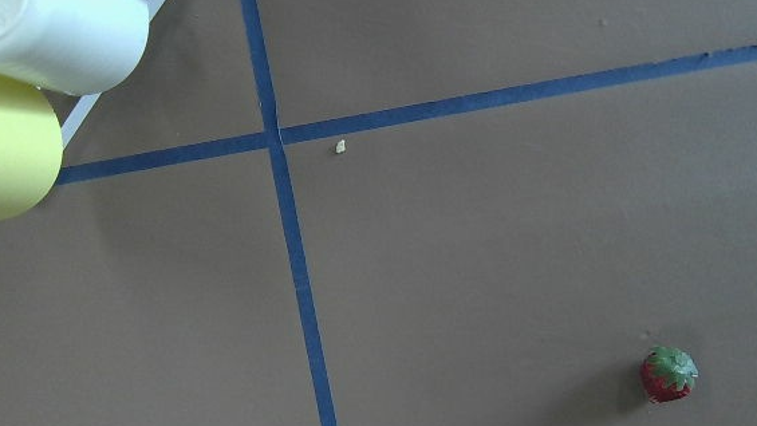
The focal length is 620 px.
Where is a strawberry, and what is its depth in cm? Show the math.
Pixel: (669, 371)
Edges: (669, 347), (669, 399)
Span in the image = 399 - 347 = 52 px
Physical span ≈ 3.1 cm
Depth = focal length × physical span / span in the image = 620 × 3.1 / 52 = 37.0 cm
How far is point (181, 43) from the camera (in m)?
0.371
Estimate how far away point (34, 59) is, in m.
0.239
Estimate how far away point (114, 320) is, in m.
0.387
